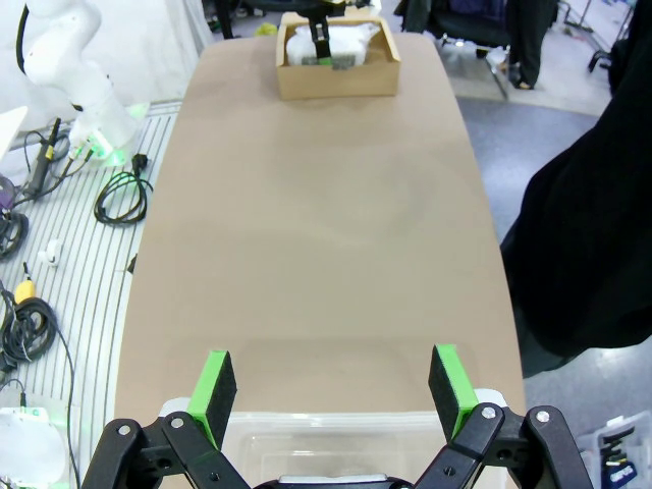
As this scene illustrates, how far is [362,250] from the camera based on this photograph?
56.5cm

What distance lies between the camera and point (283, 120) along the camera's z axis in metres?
0.700

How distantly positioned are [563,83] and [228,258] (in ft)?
9.376

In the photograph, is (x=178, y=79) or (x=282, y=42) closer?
(x=282, y=42)

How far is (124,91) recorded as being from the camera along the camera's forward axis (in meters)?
1.801

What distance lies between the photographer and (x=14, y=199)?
80.0 centimetres

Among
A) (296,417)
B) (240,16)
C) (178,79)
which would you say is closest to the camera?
(296,417)

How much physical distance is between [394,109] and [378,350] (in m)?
0.478

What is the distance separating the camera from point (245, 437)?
44.1 centimetres

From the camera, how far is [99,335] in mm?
644

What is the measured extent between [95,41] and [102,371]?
69.05 inches

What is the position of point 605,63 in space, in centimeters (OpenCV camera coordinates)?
(255.5, -172.5, 237.2)

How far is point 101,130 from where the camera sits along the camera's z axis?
2.584 ft

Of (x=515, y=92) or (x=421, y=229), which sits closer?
(x=421, y=229)

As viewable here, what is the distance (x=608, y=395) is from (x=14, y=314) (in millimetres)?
2141

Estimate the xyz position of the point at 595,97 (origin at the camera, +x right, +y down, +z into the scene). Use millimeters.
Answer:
(2086, -1201, 2156)

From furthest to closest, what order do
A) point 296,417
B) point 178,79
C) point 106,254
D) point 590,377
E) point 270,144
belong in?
point 178,79 > point 590,377 > point 106,254 > point 270,144 > point 296,417

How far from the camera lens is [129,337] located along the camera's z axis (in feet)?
1.668

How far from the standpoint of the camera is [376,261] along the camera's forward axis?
0.556 m

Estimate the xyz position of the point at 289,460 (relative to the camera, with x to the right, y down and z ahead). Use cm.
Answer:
(-4.7, 27.2, 43.2)

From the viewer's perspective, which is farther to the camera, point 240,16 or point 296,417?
point 240,16

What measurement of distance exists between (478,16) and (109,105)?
2111mm

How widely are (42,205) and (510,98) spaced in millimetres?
2478
